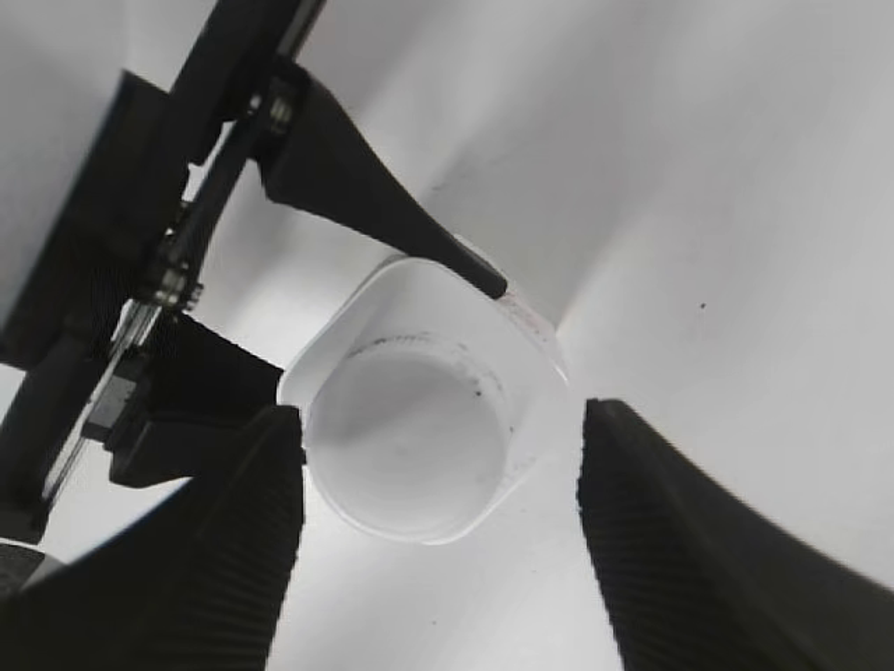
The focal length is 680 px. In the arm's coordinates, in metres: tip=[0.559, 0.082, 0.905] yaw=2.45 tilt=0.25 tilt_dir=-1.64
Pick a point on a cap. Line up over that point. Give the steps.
Cap: at (404, 439)
Going straight down, the gripper lands at: (449, 434)
Gap right in the image ≈ -0.009 m
Gap up in the image ≈ -0.001 m
Image right, in the arm's axes = (cos(yaw), sin(yaw)) = (cos(2.45), sin(2.45)) = (-0.770, 0.638)
Image up, in the arm's axes = (-sin(yaw), cos(yaw)) = (-0.638, -0.770)
Move = gap right × image right + gap up × image up = -0.009 × (-0.770, 0.638) + (-0.001) × (-0.638, -0.770) = (0.008, -0.005) m
Target = tip + move = (0.559, 0.082) + (0.008, -0.005) = (0.567, 0.077) m
Length of the move = √(0.008² + (-0.005)²) = 0.009 m
Lined up to begin with (within 0.02 m)? 0.009 < 0.02, so yes
